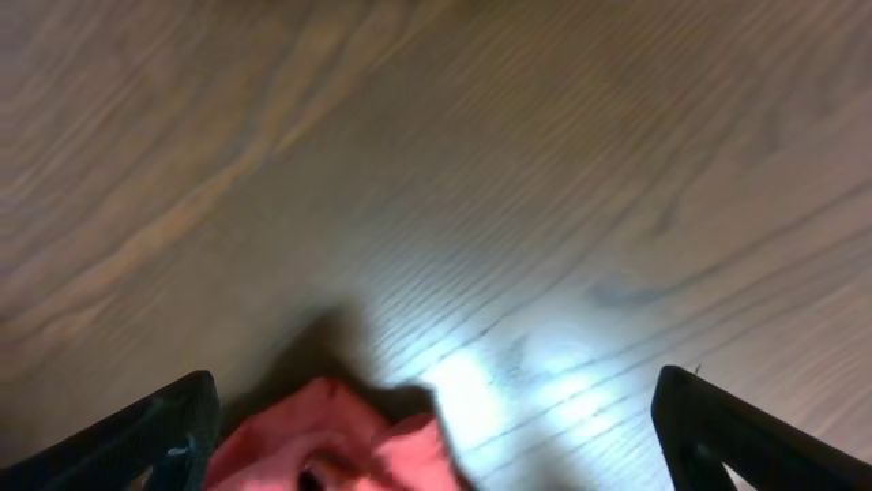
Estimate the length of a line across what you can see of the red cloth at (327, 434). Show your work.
True size ≈ 13.2 cm
Edge pixels: (232, 434), (440, 434)
Size in the image = 440 - 232 = 208 px
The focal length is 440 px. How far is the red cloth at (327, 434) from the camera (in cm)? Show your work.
Depth = focal length * true size / size in the image = 440 * 13.2 / 208 = 27.9 cm
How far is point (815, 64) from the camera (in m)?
0.242
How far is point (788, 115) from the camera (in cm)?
24.8
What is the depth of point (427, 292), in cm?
27.5
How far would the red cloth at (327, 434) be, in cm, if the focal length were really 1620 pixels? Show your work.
Depth = focal length * true size / size in the image = 1620 * 13.2 / 208 = 102.8 cm
